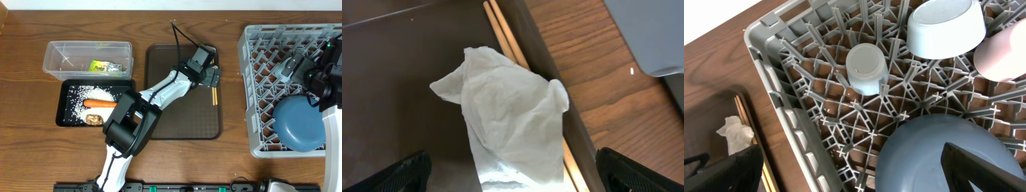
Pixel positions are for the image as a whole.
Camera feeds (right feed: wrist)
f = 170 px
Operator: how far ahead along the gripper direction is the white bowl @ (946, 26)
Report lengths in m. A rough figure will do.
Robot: I'd say 0.18 m.
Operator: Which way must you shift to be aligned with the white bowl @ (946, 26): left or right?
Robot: It's right for the white bowl @ (946, 26).
